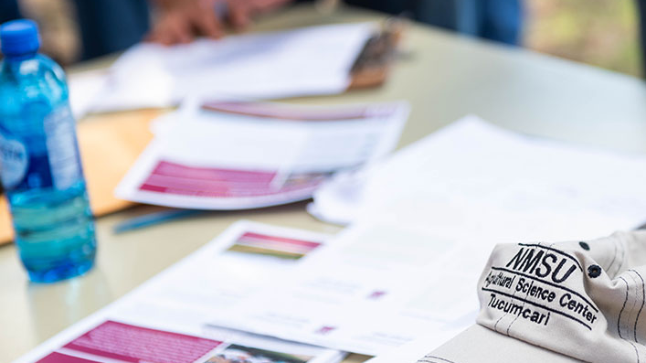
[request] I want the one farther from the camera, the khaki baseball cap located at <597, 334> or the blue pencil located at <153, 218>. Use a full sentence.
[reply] Of the khaki baseball cap located at <597, 334> and the blue pencil located at <153, 218>, the one sitting further away is the blue pencil.
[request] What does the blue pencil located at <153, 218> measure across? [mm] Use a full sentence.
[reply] To fit around the blue pencil located at <153, 218>, the fingers should spread 9 mm.
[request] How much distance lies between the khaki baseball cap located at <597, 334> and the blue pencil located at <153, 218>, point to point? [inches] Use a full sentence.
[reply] The estimated distance from the blue pencil located at <153, 218> to the khaki baseball cap located at <597, 334> is 17.3 in.
